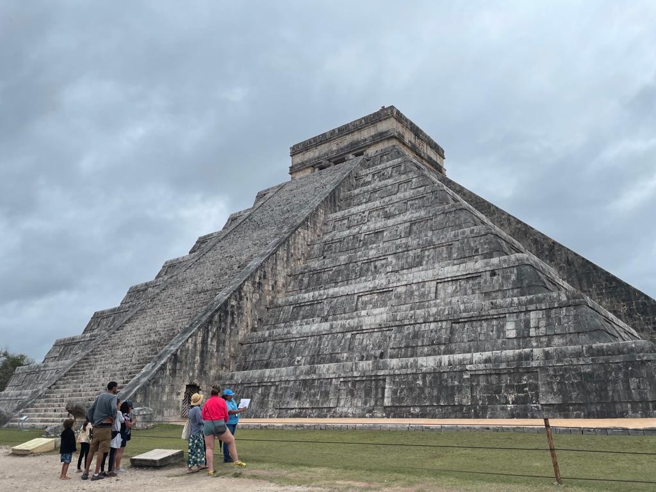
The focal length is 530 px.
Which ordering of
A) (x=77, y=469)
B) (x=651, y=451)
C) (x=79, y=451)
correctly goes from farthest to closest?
(x=79, y=451) → (x=77, y=469) → (x=651, y=451)

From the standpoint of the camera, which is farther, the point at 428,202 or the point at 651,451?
the point at 428,202

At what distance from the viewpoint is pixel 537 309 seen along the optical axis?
10.0 meters

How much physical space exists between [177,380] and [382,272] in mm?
5687

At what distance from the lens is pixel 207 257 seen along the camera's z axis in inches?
742

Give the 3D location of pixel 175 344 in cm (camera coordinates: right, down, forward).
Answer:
(-372, 241, 1289)

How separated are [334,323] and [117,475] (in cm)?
675

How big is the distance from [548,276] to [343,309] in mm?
4819

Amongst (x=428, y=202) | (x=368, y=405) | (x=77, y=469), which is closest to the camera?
(x=77, y=469)

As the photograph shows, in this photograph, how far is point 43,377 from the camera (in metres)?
17.5

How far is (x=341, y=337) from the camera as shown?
1218 centimetres

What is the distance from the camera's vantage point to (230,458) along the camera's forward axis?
679 centimetres

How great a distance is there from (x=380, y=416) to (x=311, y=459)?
12.5ft

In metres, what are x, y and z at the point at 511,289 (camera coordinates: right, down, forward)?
(3.80, 0.90, 10.91)

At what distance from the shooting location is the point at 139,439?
9539 mm

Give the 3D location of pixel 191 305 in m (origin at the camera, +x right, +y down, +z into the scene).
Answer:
(-3.98, 1.75, 15.41)

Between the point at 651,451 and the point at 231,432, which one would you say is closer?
the point at 651,451

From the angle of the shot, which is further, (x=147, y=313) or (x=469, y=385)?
(x=147, y=313)

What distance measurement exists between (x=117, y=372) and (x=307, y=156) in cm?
1511

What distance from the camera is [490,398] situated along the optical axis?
925 centimetres

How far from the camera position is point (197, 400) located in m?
6.38

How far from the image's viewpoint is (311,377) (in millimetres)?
11461

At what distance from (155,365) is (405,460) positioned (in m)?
7.90
